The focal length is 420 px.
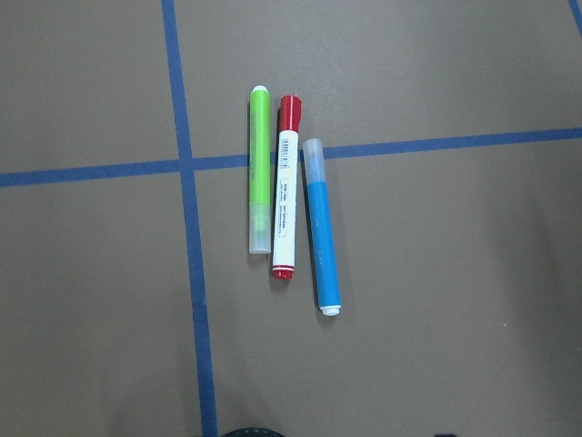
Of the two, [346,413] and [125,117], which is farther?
[125,117]

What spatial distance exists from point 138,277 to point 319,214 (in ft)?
0.446

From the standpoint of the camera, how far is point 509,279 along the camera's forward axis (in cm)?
33.4

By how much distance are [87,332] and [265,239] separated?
13.4 cm

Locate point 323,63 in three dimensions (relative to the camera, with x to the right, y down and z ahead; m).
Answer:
(0.028, -0.134, 0.362)

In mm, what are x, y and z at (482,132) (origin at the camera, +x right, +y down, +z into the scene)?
(166, -76, 367)

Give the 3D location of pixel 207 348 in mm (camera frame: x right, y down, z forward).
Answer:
(-57, 87, 288)

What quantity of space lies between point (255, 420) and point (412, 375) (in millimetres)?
115

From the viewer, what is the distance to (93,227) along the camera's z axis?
0.298 meters

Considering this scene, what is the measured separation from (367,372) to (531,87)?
29.8cm

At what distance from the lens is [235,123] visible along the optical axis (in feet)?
1.101

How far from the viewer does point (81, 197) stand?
11.90 inches

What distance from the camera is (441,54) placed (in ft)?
1.254

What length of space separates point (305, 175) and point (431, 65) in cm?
16.0

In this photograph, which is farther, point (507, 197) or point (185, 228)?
point (507, 197)

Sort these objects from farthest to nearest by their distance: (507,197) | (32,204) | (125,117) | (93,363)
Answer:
(507,197), (125,117), (32,204), (93,363)

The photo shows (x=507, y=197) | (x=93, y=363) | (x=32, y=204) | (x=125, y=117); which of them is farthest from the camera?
(x=507, y=197)

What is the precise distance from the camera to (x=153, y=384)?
27.7cm

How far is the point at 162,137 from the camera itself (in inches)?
12.72

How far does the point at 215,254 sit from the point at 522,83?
12.52 inches

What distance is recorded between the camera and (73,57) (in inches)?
12.94

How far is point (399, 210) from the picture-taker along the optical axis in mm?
336

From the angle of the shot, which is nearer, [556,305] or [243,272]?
[243,272]
